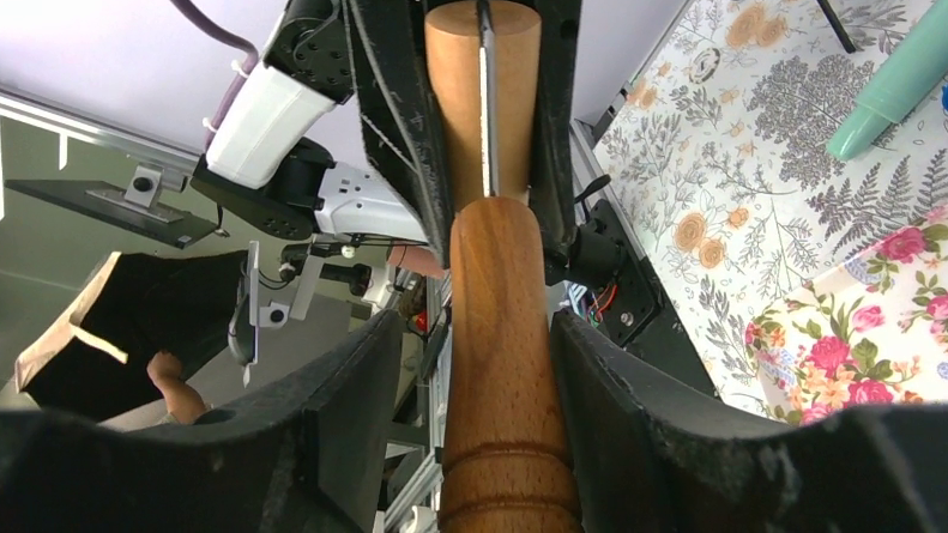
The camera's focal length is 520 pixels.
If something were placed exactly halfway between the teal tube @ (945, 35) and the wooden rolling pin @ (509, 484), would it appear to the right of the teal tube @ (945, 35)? no
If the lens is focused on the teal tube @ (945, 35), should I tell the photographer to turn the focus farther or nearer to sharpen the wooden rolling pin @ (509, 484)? nearer
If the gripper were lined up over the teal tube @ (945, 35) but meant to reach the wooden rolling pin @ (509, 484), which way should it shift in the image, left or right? left
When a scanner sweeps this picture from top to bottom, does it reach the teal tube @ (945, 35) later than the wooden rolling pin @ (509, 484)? no
